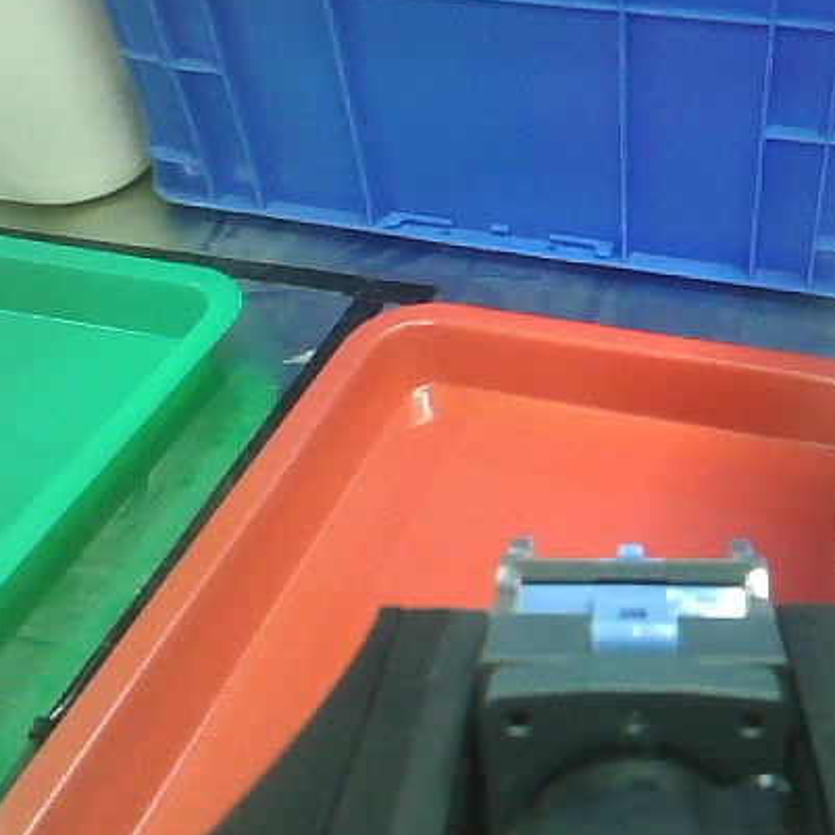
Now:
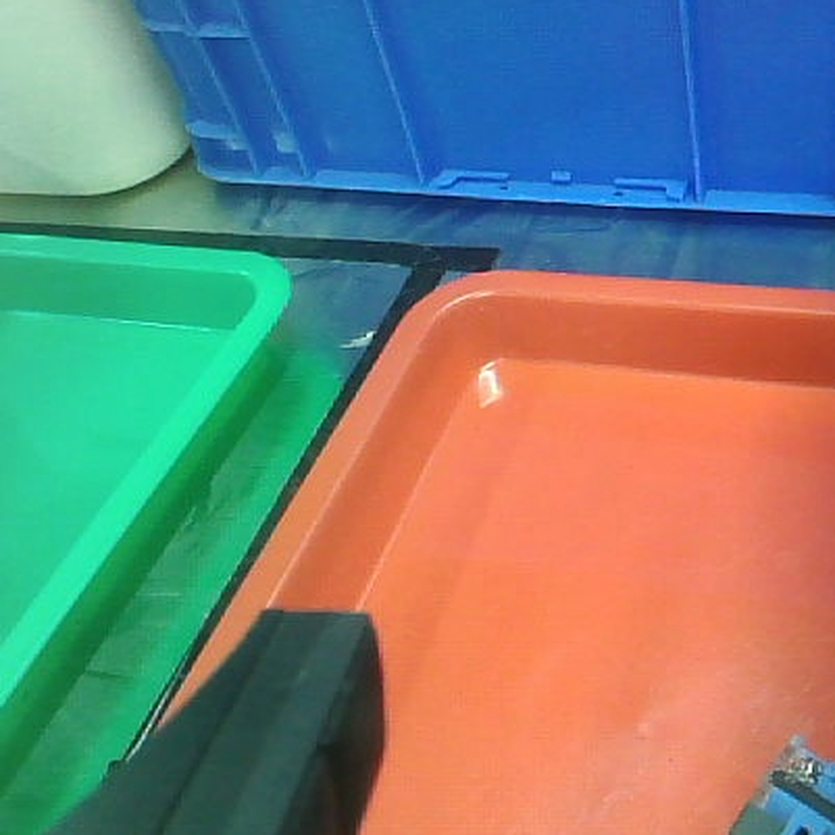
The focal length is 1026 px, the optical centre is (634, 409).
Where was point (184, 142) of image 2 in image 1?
[144, 163]
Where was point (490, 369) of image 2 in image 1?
[423, 391]
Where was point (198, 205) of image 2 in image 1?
[151, 223]
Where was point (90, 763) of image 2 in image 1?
[16, 717]
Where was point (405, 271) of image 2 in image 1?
[347, 299]
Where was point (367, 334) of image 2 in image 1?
[307, 352]
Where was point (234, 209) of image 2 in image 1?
[186, 229]
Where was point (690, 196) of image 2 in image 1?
[616, 256]
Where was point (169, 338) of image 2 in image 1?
[116, 341]
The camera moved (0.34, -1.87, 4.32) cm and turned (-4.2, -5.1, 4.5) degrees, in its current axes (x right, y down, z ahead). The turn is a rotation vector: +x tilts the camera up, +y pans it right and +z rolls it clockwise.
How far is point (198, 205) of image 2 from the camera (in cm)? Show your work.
In image 1: (151, 223)
Lens distortion: small
With the camera's turn undone = (151, 223) rotated by (4.2, 5.1, -4.5) degrees = (237, 187)
Parallax in x = 237 - 198 = 39 px
Pixels from centre = 237 - 634 = -397 px
Depth = (focal length × move right - pixels from centre × move ahead) / parallax = (1026 × 0.34 - (-397) × 4.32) / 39 = (348.84 - (-1715.04)) / 39 = 2063.88 / 39 = 52.9 cm
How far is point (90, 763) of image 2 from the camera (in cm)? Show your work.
In image 1: (16, 717)
Lens distortion: small
With the camera's turn undone = (16, 717) rotated by (4.2, 5.1, -4.5) degrees = (166, 665)
Parallax in y = 665 - 763 = -98 px
Pixels from centre = 665 - 409 = 256 px
Depth = (focal length × move down - pixels from centre × move ahead) / parallax = (1026 × (-1.87) - 256 × 4.32) / (-98) = (-1918.62 - 1105.92) / (-98) = -3024.54 / (-98) = 30.9 cm
